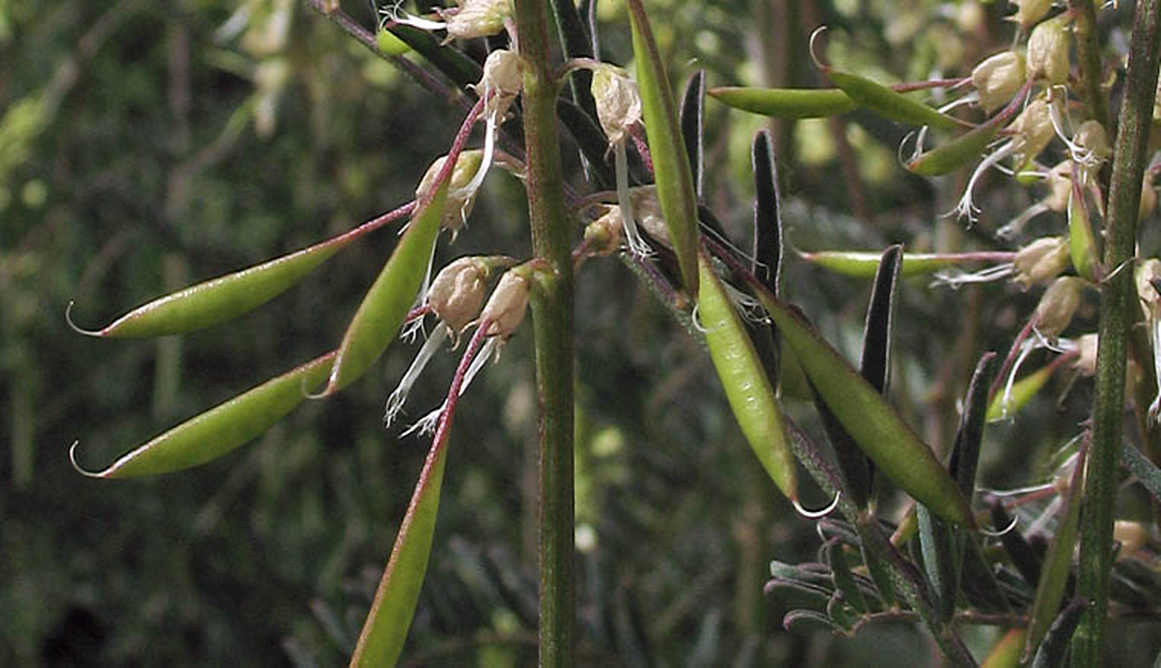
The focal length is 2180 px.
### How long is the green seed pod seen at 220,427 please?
2.2 cm

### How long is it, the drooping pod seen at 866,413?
2.9 cm

